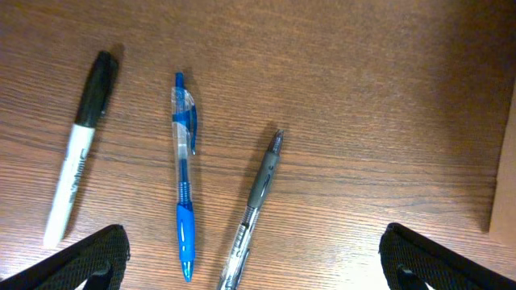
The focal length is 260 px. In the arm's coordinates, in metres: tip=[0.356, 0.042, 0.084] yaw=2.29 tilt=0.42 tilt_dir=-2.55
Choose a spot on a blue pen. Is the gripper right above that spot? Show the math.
Blue pen: at (183, 105)
Going straight down, the gripper lands at: (250, 189)
Gap right in the image ≈ -0.045 m
Gap up in the image ≈ 0.057 m
Image right, in the arm's axes = (cos(yaw), sin(yaw)) = (cos(2.29), sin(2.29)) = (-0.659, 0.752)
Image up, in the arm's axes = (-sin(yaw), cos(yaw)) = (-0.752, -0.659)
Move = gap right × image right + gap up × image up = -0.045 × (-0.659, 0.752) + 0.057 × (-0.752, -0.659) = (-0.013, -0.071) m
New position = tip + move = (0.356, 0.042) + (-0.013, -0.071) = (0.343, -0.029) m
Length of the move = √((-0.013)² + (-0.071)²) = 0.072 m
Lined up (within 0.02 m)? 0.072 ≥ 0.02, so no
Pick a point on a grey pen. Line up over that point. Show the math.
Grey pen: at (231, 272)
Going straight down, the gripper lands at: (250, 189)
Gap right in the image ≈ -0.012 m
Gap up in the image ≈ -0.058 m
Image right, in the arm's axes = (cos(yaw), sin(yaw)) = (cos(2.29), sin(2.29)) = (-0.659, 0.752)
Image up, in the arm's axes = (-sin(yaw), cos(yaw)) = (-0.752, -0.659)
Move = gap right × image right + gap up × image up = -0.012 × (-0.659, 0.752) + (-0.058) × (-0.752, -0.659) = (0.052, 0.029) m
New position = tip + move = (0.356, 0.042) + (0.052, 0.029) = (0.408, 0.071) m
Length of the move = √(0.052² + 0.029²) = 0.060 m
Lined up before the move (within 0.02 m)? 0.060 ≥ 0.02, so no
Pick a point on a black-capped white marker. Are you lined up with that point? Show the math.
Black-capped white marker: at (95, 93)
Going straight down, the gripper lands at: (250, 189)
Gap right in the image ≈ -0.099 m
Gap up in the image ≈ 0.063 m
Image right, in the arm's axes = (cos(yaw), sin(yaw)) = (cos(2.29), sin(2.29)) = (-0.659, 0.752)
Image up, in the arm's axes = (-sin(yaw), cos(yaw)) = (-0.752, -0.659)
Move = gap right × image right + gap up × image up = -0.099 × (-0.659, 0.752) + 0.063 × (-0.752, -0.659) = (0.018, -0.116) m
New position = tip + move = (0.356, 0.042) + (0.018, -0.116) = (0.374, -0.074) m
Length of the move = √(0.018² + (-0.116)²) = 0.117 m
Lined up (within 0.02 m)? 0.117 ≥ 0.02, so no
